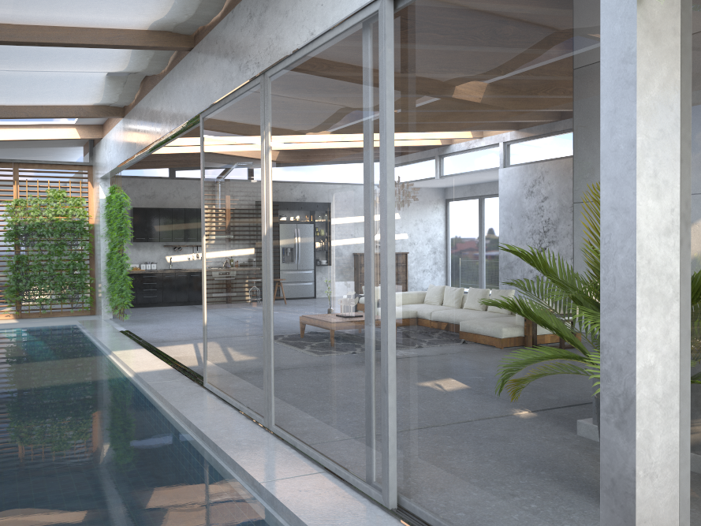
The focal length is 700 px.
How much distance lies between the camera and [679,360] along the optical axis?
7.84 ft

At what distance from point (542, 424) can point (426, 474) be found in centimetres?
95

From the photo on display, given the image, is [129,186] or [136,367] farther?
[129,186]

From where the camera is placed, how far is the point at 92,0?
574cm

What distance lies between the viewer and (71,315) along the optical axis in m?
14.1

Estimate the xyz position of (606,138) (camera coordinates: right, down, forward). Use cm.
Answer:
(86, -42, 238)

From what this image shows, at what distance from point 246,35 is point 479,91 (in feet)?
9.98

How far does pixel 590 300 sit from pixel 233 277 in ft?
13.1

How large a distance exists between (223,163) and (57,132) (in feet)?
25.5

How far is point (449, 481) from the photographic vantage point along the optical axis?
3399 mm

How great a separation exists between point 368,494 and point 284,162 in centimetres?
235

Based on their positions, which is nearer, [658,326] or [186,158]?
[658,326]

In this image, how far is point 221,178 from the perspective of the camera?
633cm

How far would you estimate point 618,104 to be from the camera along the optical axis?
2334 mm

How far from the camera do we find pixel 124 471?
4594 millimetres

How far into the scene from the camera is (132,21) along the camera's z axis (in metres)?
6.57

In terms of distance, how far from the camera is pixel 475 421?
3.21 m

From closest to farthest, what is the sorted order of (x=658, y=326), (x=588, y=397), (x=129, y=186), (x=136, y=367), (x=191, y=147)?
(x=658, y=326) → (x=588, y=397) → (x=136, y=367) → (x=191, y=147) → (x=129, y=186)

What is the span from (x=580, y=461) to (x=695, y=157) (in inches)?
46.4

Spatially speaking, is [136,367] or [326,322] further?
[136,367]

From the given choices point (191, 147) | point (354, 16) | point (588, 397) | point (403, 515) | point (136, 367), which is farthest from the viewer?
point (191, 147)

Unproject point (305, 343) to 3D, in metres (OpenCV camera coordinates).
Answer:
(-0.30, 0.54, 4.71)

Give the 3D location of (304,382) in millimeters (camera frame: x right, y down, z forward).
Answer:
(-311, 807, 4738)
